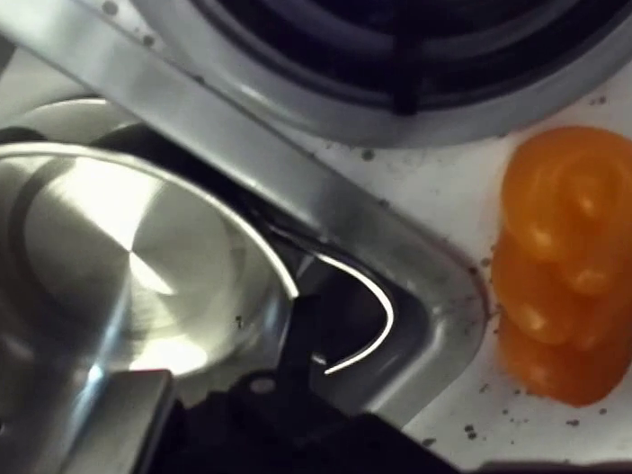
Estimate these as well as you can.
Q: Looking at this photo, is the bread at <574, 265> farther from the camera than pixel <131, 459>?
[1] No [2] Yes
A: 2
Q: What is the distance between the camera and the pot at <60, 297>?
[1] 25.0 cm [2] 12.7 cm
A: 1
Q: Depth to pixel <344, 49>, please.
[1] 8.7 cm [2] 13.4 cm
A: 2
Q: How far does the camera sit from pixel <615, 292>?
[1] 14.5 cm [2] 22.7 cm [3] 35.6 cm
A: 1
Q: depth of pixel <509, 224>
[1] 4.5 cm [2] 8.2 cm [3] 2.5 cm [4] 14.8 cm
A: 4
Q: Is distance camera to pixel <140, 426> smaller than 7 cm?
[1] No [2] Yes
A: 1
